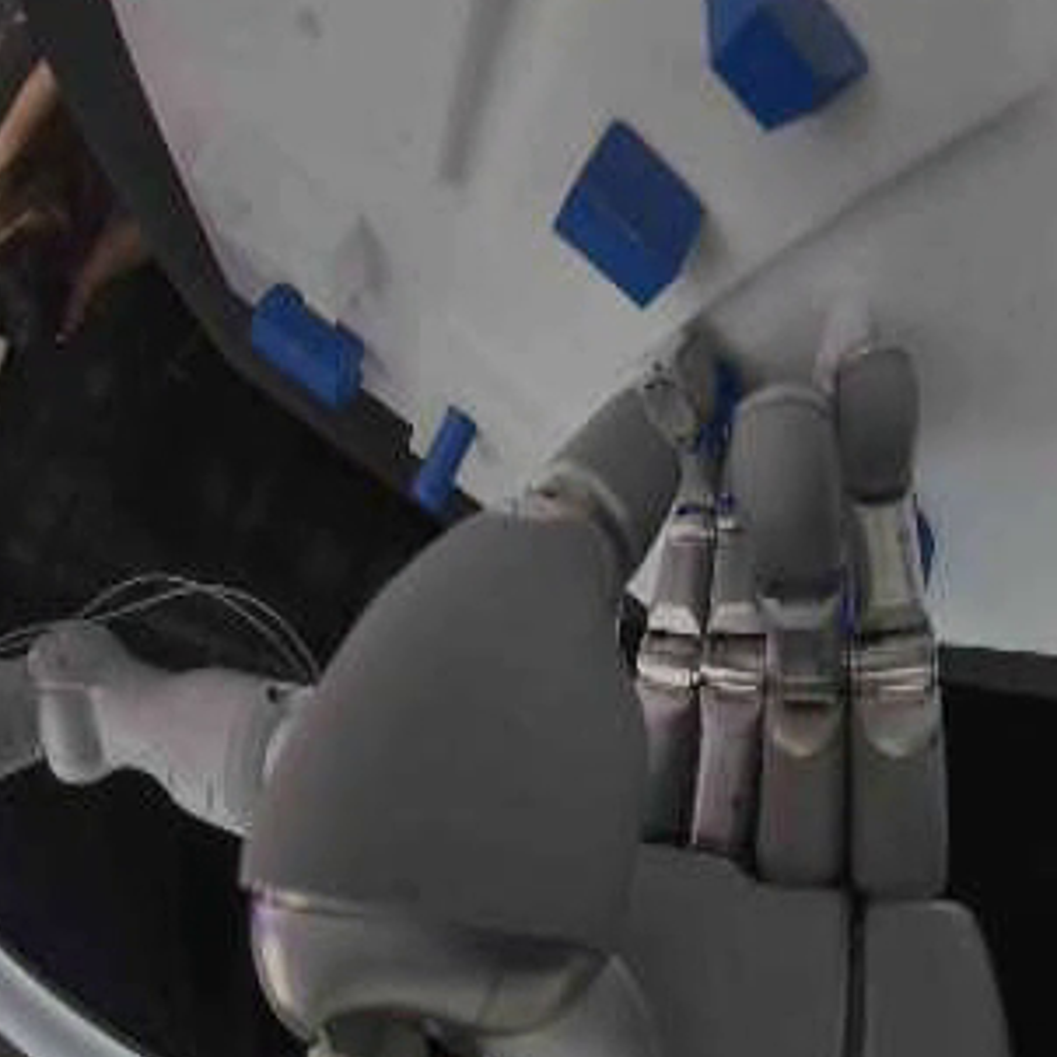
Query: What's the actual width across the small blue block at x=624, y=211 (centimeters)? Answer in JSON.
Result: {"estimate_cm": 2}
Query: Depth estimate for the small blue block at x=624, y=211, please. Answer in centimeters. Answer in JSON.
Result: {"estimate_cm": 7}
